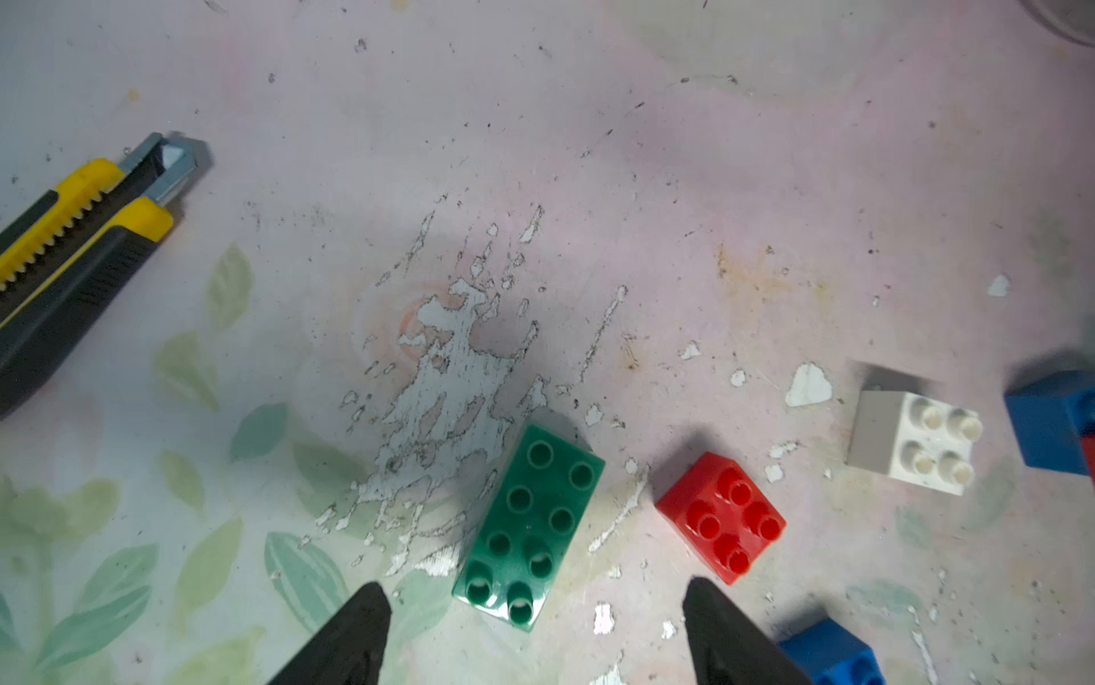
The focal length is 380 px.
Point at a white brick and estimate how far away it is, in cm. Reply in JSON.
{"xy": [912, 442], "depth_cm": 14.6}
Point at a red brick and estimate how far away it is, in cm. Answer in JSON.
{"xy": [720, 516], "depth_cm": 14.1}
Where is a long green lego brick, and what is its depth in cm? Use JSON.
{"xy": [528, 525], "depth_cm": 13.5}
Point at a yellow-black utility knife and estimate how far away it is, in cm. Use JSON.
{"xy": [77, 248], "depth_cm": 13.7}
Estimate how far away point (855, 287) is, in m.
0.165
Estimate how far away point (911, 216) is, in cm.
16.7
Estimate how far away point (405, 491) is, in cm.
15.2
